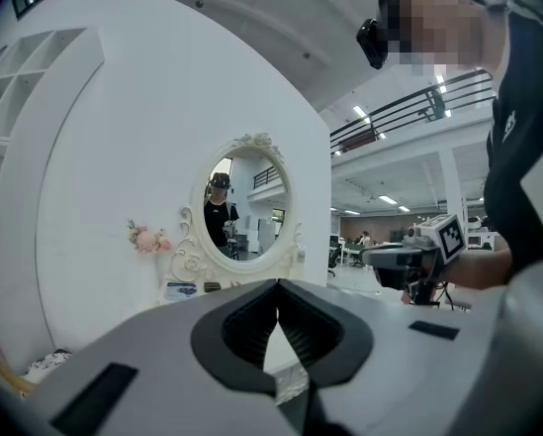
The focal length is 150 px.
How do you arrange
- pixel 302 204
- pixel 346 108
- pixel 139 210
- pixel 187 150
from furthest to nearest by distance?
pixel 346 108 > pixel 302 204 > pixel 187 150 > pixel 139 210

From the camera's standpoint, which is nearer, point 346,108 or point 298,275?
point 298,275

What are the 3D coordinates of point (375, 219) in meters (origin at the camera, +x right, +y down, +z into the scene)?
(4.114, 0.110, 5.212)

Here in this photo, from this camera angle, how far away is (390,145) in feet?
6.986

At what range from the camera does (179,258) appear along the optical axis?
1.812 feet

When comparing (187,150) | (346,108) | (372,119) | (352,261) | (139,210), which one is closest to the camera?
(139,210)

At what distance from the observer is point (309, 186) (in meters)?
0.938

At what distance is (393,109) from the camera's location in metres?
2.328

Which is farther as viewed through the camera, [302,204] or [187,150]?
[302,204]

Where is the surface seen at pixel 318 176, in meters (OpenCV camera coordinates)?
(0.341, -0.293, 1.015)

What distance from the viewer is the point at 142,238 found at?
419 millimetres

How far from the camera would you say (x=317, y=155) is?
3.390 ft

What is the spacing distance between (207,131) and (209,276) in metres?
0.667

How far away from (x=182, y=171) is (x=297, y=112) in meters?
0.898

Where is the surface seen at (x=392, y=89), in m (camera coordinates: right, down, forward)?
(3.536, -3.703, 2.708)

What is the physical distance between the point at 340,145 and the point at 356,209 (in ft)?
8.790

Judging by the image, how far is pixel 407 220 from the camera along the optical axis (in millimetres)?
4538

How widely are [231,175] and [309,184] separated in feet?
1.631

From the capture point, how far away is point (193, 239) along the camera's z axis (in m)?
0.580

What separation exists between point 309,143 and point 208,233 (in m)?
0.894

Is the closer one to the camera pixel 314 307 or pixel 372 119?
pixel 314 307

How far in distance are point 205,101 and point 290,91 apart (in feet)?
2.296

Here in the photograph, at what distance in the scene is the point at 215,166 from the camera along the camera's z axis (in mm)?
630
